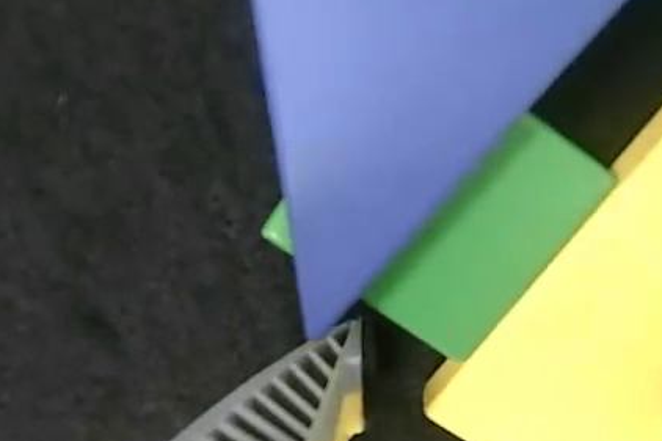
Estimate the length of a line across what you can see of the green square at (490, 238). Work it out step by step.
Real span ≈ 3.4 cm
Opposite edges: (409, 332), (571, 145)
Span in the image = √((571 - 409)² + (332 - 145)²) = 247 px
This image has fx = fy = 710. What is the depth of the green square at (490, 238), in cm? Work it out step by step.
Distance = focal length · real span / span in the image = 710 · 3.4 / 247 = 9.8 cm
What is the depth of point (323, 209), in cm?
8.7
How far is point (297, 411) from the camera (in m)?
0.101
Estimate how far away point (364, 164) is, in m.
0.085
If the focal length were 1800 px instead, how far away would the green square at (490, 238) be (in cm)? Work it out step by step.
Distance = focal length · real span / span in the image = 1800 · 3.4 / 247 = 24.8 cm
